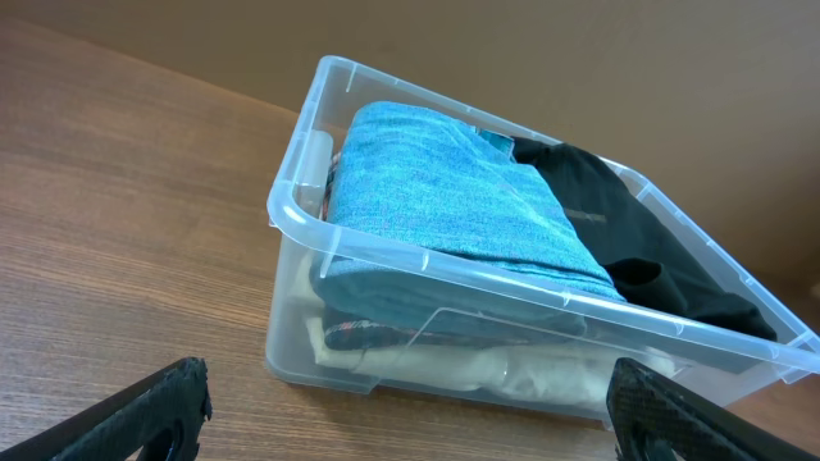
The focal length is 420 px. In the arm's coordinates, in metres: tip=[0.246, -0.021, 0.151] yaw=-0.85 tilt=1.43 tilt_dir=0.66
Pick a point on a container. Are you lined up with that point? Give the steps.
Container: pixel (724, 363)
Spot straight below the gripper: below the picture
Gap right in the picture ≈ 0.243 m
Gap up in the picture ≈ 0.113 m
Picture right, in the arm's axes = (cos(yaw), sin(yaw)) = (cos(-0.85), sin(-0.85)) = (0.660, -0.751)
Picture up, in the arm's axes = (-sin(yaw), cos(yaw)) = (0.751, 0.660)
Move = gap right × picture right + gap up × picture up = 0.243 × (0.660, -0.751) + 0.113 × (0.751, 0.660) = (0.245, -0.108) m
Target = tip + move = (0.246, -0.021) + (0.245, -0.108) = (0.491, -0.129) m
Distance to move = √(0.245² + (-0.108)²) = 0.268 m
Lined up (within 0.02 m)? 0.268 ≥ 0.02, so no
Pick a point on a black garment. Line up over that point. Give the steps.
Black garment: pixel (661, 281)
Spot straight below the gripper: below the picture
Gap right in the picture ≈ 0.184 m
Gap up in the picture ≈ 0.139 m
Picture right, in the arm's axes = (cos(yaw), sin(yaw)) = (cos(-0.85), sin(-0.85)) = (0.660, -0.751)
Picture up, in the arm's axes = (-sin(yaw), cos(yaw)) = (0.751, 0.660)
Move = gap right × picture right + gap up × picture up = 0.184 × (0.660, -0.751) + 0.139 × (0.751, 0.660) = (0.226, -0.046) m
Target = tip + move = (0.246, -0.021) + (0.226, -0.046) = (0.472, -0.067) m
Distance to move = √(0.226² + (-0.046)²) = 0.231 m
Lined up before moving (within 0.02 m)? 0.231 ≥ 0.02, so no
